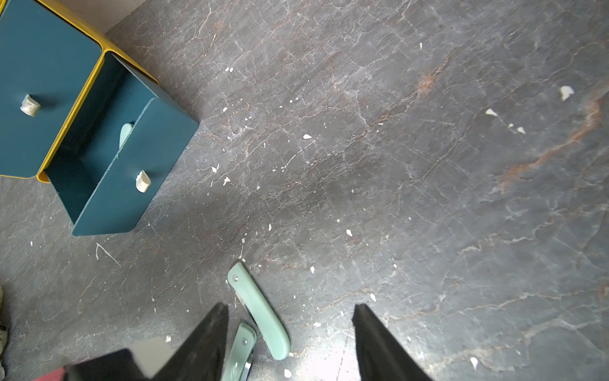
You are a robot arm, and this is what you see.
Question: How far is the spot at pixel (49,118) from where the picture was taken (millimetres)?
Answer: 255

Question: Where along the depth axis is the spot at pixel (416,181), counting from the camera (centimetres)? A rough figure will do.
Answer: 19

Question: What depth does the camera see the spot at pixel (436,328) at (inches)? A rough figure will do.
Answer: 7

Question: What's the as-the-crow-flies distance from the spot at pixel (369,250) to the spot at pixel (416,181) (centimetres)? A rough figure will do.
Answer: 7

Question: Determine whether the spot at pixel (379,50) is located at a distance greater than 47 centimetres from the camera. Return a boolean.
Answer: false

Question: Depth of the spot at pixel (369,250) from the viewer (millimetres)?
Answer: 199

